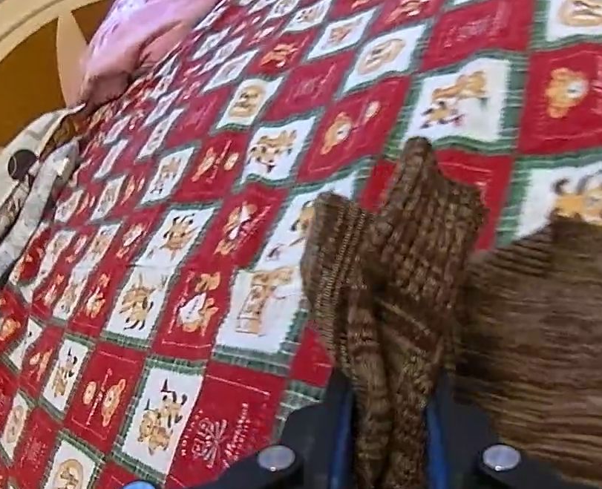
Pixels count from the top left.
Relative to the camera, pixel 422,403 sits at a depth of 0.098 m.
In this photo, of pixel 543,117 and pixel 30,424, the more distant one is pixel 30,424.
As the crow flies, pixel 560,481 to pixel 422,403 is 0.041 m.
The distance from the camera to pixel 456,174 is 0.225 m.
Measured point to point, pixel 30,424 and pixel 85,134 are 0.787 m apart.
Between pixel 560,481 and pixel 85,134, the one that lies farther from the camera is pixel 85,134.
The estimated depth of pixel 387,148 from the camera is 0.272 m.
